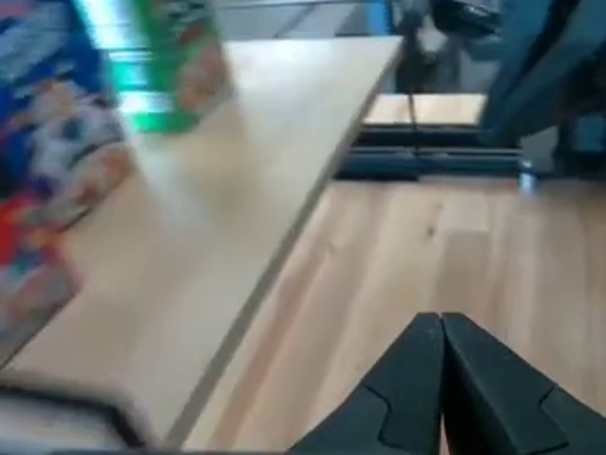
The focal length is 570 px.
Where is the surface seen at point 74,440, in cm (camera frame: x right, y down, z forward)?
(-8.0, 7.5, 21.4)

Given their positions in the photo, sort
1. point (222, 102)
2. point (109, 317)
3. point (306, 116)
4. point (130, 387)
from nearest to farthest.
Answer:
point (130, 387), point (109, 317), point (306, 116), point (222, 102)

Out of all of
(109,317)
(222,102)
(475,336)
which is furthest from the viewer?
(222,102)

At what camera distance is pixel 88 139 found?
0.337m

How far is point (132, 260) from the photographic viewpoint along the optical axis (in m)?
0.302

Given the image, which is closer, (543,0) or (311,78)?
(543,0)

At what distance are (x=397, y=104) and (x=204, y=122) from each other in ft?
1.112

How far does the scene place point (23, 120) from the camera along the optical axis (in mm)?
300

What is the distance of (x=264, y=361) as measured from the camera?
427mm

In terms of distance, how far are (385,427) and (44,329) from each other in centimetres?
24.4

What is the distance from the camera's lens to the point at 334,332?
0.433 m

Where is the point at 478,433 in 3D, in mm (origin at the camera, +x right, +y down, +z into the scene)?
(23, 27, 72)

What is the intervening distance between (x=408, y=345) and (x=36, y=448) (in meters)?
0.181

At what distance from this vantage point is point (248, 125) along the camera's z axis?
398 mm

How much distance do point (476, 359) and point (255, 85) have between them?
1.312ft

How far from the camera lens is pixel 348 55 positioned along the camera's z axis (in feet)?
1.546

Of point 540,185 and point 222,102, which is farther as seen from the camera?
point 540,185

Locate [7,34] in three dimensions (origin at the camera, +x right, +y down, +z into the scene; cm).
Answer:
(-13.5, -8.9, 28.9)

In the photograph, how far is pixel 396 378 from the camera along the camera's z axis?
0.245ft

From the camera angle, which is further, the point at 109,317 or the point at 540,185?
the point at 540,185

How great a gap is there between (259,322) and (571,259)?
0.258 meters

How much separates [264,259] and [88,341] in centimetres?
8.3

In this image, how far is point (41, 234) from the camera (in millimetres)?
271
